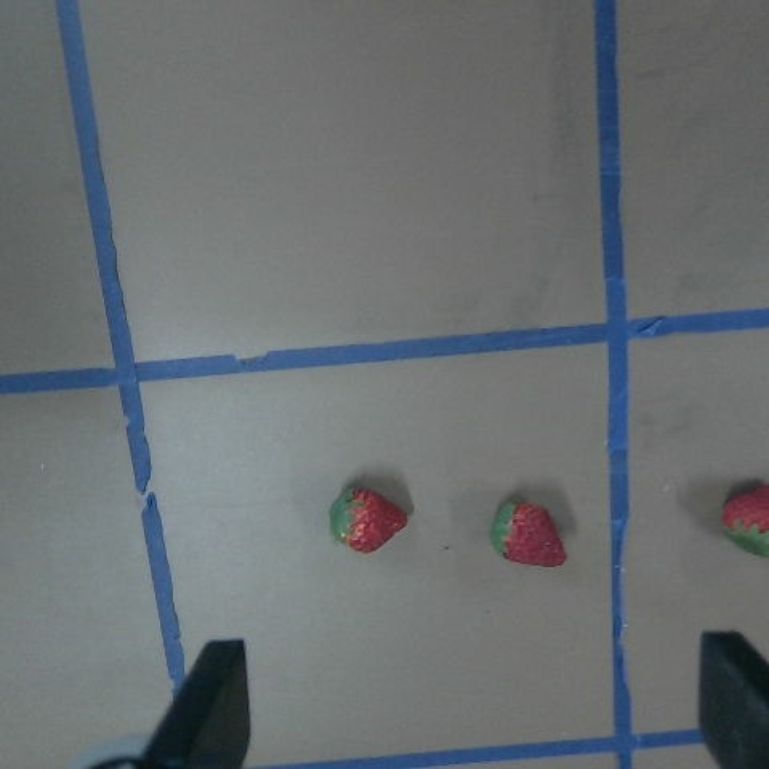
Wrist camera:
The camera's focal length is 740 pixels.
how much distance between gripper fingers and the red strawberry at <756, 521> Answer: Around 10.2 inches to the red strawberry at <756, 521>.
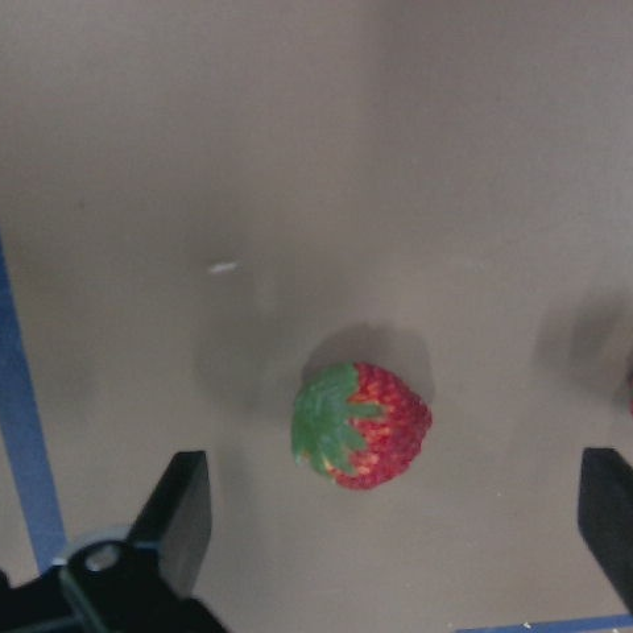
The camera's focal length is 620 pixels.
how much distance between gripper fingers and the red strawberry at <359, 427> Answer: Around 1.0 inches to the red strawberry at <359, 427>.
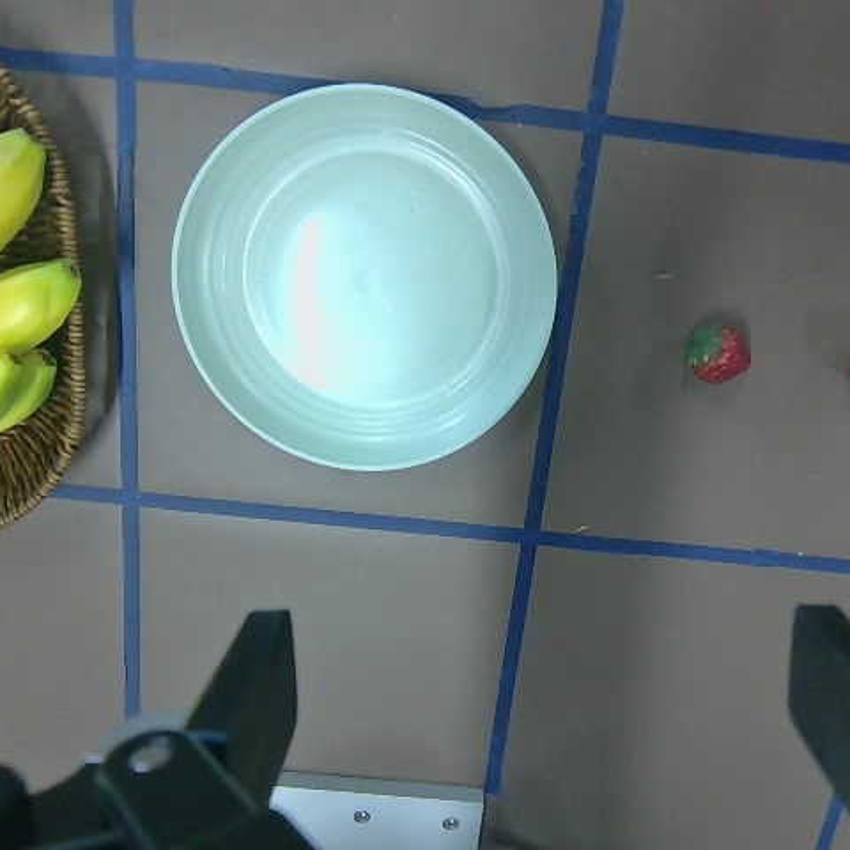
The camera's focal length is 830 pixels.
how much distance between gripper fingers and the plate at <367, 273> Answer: Around 12.3 inches to the plate at <367, 273>.
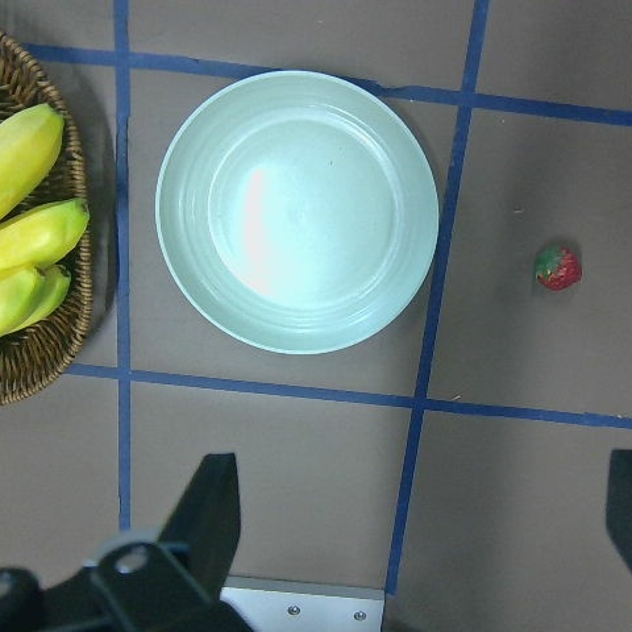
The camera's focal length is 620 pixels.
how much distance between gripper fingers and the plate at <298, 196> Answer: Around 12.5 inches to the plate at <298, 196>.
